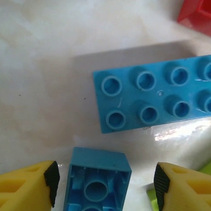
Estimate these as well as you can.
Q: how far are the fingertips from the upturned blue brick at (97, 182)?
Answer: 8 millimeters
